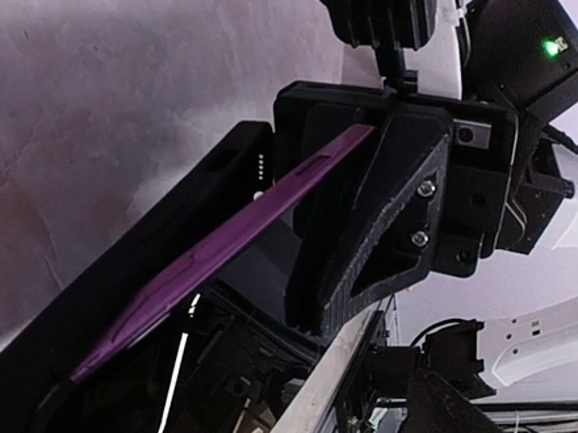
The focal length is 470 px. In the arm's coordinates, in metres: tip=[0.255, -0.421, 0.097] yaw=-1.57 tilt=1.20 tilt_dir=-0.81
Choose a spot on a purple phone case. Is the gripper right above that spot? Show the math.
Purple phone case: pixel (231, 238)
Spot straight below the gripper: (12, 359)
Gap right in the image ~ -0.016 m, ignoring height (the point only appears right of the landing spot because of the viewpoint)
Gap up in the image ~ 0.036 m
Image right, in the arm's axes = (cos(yaw), sin(yaw)) = (cos(-1.57), sin(-1.57)) = (0.001, -1.000)
Image up, in the arm's axes = (-sin(yaw), cos(yaw)) = (1.000, 0.001)
Move = gap right * image right + gap up * image up = -0.016 * (0.001, -1.000) + 0.036 * (1.000, 0.001) = (0.036, 0.016) m
New position = tip + move = (0.255, -0.421) + (0.036, 0.016) = (0.291, -0.405) m
Length of the move = sqrt(0.036**2 + 0.016**2) = 0.039 m
Lined up (within 0.02 m)? 0.039 >= 0.02, so no
